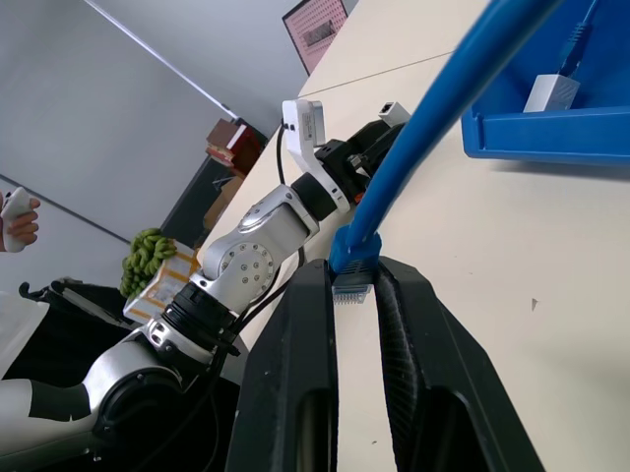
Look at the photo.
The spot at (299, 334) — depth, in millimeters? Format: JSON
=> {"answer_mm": 66}
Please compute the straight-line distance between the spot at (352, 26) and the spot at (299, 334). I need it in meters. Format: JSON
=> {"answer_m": 0.784}
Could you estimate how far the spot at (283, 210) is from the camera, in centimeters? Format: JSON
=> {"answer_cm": 35.0}
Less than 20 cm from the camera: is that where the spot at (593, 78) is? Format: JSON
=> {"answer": false}
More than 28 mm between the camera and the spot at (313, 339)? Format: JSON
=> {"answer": true}
